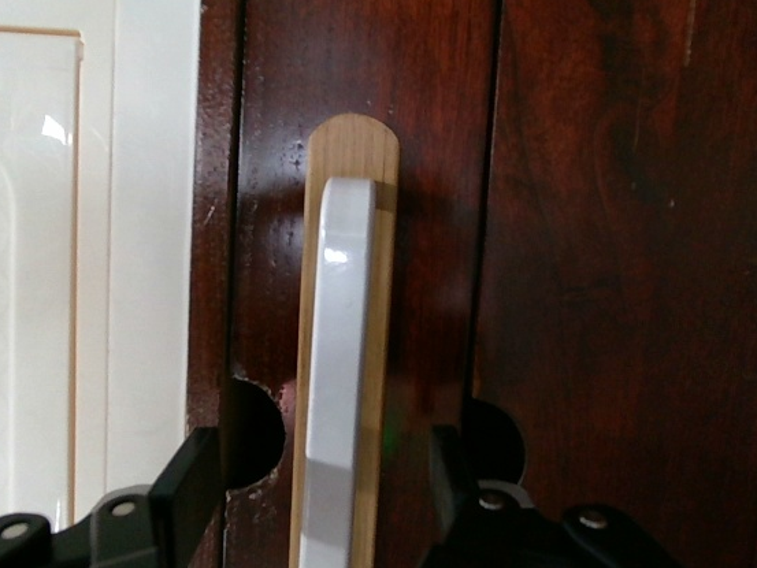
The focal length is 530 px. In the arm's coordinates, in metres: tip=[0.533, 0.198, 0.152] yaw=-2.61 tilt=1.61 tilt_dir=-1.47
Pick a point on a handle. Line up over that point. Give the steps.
Handle: at (340, 326)
Going straight down, the gripper lands at: (366, 425)
Offset right in the picture ≈ 0.026 m (as if seen from straight overhead; perspective puts the point's pixel left of the landing spot)
Offset up in the picture ≈ -0.029 m (as if seen from straight overhead; perspective puts the point's pixel above the landing spot)
Picture right, in the arm's axes = (cos(yaw), sin(yaw)) = (cos(-2.61), sin(-2.61)) = (-0.862, -0.507)
Picture up, in the arm's axes = (-sin(yaw), cos(yaw)) = (0.507, -0.862)
Move = offset right × picture right + offset up × picture up = 0.026 × (-0.862, -0.507) + (-0.029) × (0.507, -0.862) = (-0.037, 0.012) m
Target = tip + move = (0.533, 0.198) + (-0.037, 0.012) = (0.496, 0.210) m
Length of the move = √((-0.037)² + 0.012²) = 0.039 m
Lined up before the move (within 0.02 m)? 0.039 ≥ 0.02, so no
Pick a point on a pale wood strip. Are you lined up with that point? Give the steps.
Pale wood strip: at (353, 147)
Going straight down, the gripper lands at: (366, 425)
Offset right in the picture ≈ 0.082 m (as if seen from straight overhead; perspective puts the point's pixel left of the landing spot)
Offset up in the picture ≈ -0.022 m (as if seen from straight overhead; perspective puts the point's pixel above the landing spot)
Picture right, in the arm's axes = (cos(yaw), sin(yaw)) = (cos(-2.61), sin(-2.61)) = (-0.862, -0.507)
Picture up, in the arm's axes = (-sin(yaw), cos(yaw)) = (0.507, -0.862)
Move = offset right × picture right + offset up × picture up = 0.082 × (-0.862, -0.507) + (-0.022) × (0.507, -0.862) = (-0.082, -0.023) m
Target = tip + move = (0.533, 0.198) + (-0.082, -0.023) = (0.451, 0.175) m
Length of the move = √((-0.082)² + (-0.023)²) = 0.085 m
Lined up (within 0.02 m)? 0.085 ≥ 0.02, so no
